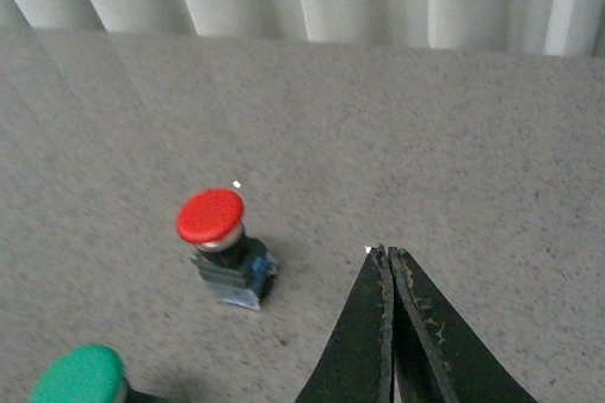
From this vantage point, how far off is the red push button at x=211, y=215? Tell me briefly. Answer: Close to 26.0 centimetres.
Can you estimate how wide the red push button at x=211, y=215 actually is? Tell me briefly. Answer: About 3.6 centimetres.
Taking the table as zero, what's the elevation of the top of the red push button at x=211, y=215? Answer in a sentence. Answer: Its top is 7.8 centimetres up.
